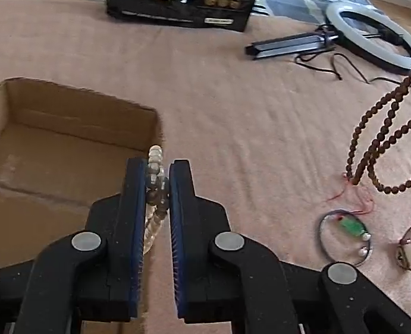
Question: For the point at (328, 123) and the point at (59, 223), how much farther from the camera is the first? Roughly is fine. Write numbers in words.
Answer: Nineteen centimetres

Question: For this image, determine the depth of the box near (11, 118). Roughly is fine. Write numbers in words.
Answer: Thirty-five centimetres

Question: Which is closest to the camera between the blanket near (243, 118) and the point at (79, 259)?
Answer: The point at (79, 259)

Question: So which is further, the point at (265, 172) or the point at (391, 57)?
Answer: The point at (391, 57)

